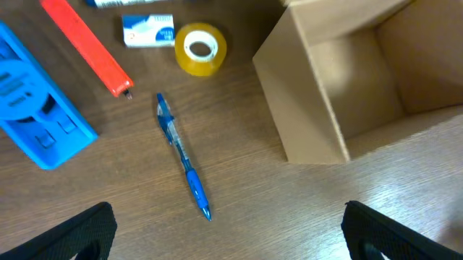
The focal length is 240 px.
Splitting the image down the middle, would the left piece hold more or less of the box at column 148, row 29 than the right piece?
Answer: More
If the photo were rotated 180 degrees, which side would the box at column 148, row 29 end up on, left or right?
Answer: Right
